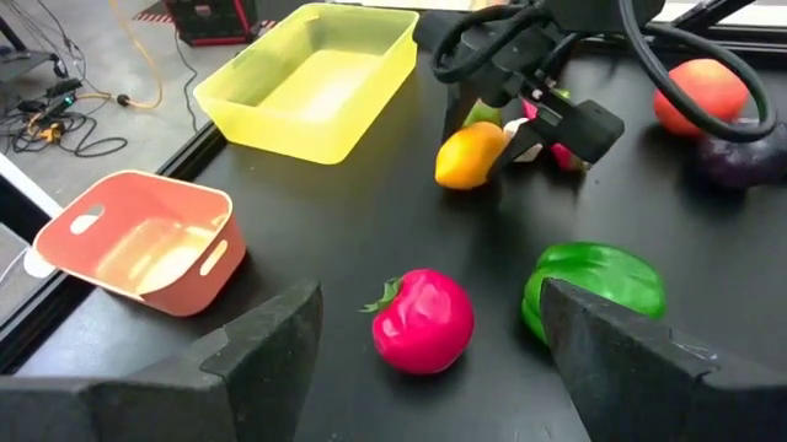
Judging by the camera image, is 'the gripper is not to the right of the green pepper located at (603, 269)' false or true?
true

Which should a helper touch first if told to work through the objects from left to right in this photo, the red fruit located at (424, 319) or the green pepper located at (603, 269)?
the red fruit

